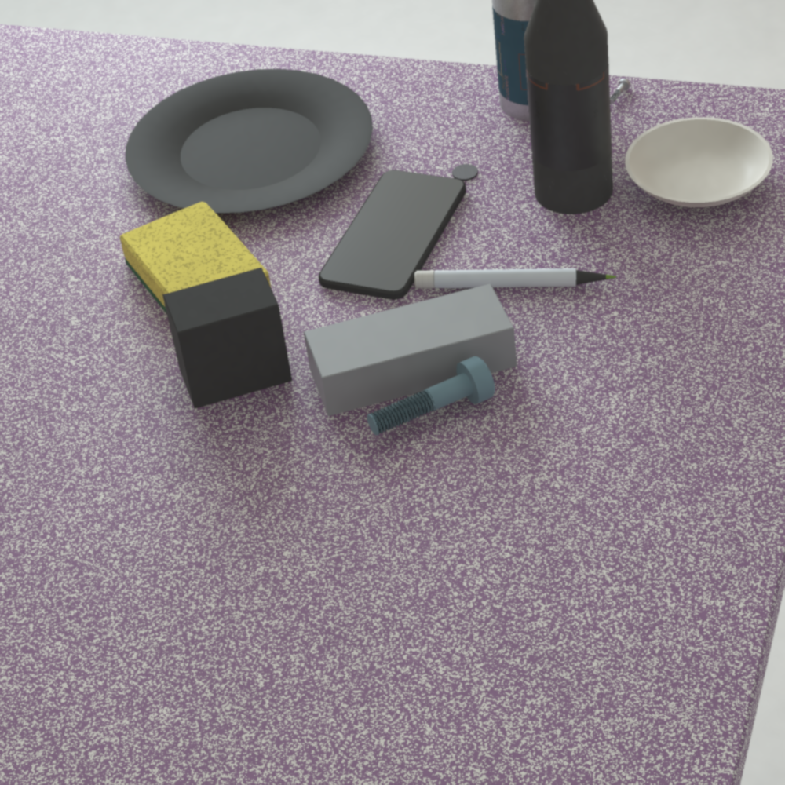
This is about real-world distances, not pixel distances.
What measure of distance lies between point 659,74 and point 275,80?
67.83 inches

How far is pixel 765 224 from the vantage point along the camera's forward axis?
4.834ft

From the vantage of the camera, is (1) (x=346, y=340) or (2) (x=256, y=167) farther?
(2) (x=256, y=167)

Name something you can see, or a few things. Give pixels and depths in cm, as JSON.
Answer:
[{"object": "block", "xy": [408, 348], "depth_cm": 135.5}, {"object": "box", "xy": [228, 337], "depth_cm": 135.4}]

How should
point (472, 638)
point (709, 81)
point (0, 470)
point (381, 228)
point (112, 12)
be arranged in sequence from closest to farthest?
1. point (472, 638)
2. point (0, 470)
3. point (381, 228)
4. point (709, 81)
5. point (112, 12)

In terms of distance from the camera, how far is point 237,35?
3505 mm

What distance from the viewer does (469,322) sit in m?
1.368

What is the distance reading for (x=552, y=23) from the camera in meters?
1.409

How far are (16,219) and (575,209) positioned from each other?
44.0 cm

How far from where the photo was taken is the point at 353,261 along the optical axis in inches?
58.15

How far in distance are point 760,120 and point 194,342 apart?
1.679 ft

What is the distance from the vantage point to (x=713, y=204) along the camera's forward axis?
1472 mm

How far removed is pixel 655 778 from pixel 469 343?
1.183 feet

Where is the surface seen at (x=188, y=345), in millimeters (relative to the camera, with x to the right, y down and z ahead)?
(-138, -31, 1348)

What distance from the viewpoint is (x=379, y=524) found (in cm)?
128.3

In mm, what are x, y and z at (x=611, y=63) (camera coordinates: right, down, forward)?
(364, -547, 3320)

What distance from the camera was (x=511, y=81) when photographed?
1587 mm

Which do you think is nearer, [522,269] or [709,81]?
[522,269]
